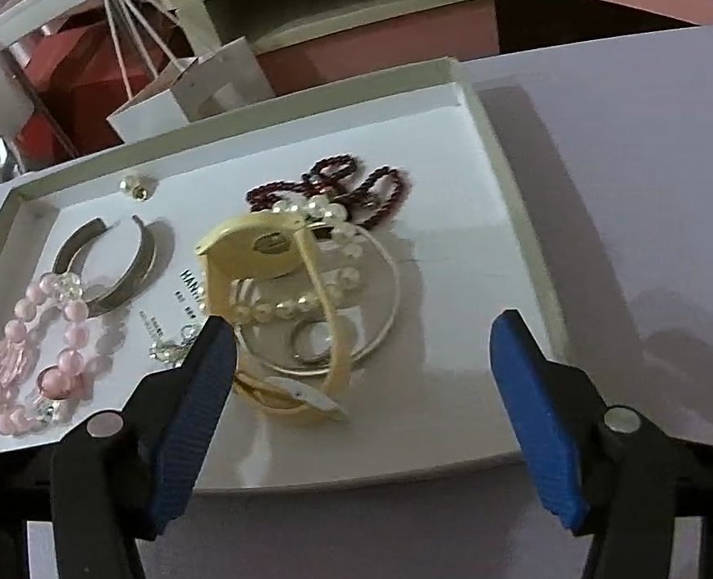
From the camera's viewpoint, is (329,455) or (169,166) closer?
(329,455)

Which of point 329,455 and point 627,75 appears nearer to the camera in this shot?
point 329,455

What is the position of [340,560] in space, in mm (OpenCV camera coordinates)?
(-6, 91, 151)

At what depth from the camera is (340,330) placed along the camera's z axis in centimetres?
18.1

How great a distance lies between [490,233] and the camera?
0.660 ft

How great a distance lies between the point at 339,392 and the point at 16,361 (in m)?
0.183

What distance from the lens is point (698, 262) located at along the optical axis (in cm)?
16.7

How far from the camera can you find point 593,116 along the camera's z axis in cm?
22.0

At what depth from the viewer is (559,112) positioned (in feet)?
0.747

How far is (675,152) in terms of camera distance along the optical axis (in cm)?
19.6

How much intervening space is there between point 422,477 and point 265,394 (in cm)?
5.8

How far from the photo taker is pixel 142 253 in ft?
0.787

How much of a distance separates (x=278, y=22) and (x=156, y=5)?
0.158 metres

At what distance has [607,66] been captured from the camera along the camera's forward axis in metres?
0.237

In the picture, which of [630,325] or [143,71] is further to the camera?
[143,71]

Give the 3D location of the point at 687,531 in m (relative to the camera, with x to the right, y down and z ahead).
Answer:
(0.102, 0.083, 0.123)

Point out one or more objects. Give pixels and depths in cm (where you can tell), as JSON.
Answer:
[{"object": "yellow watch", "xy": [253, 248], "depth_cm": 19.3}, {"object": "small stud", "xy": [136, 186], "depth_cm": 27.4}, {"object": "pearl bracelet", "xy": [285, 311]}, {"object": "paper bag", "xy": [194, 95], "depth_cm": 52.4}]

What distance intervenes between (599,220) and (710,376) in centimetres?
8.1
